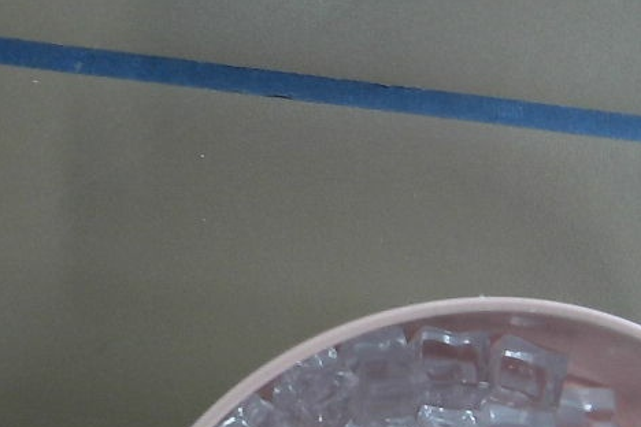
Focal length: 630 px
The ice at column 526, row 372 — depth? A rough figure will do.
I'd estimate 21 cm.
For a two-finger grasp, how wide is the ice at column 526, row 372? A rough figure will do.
Roughly 2 cm.
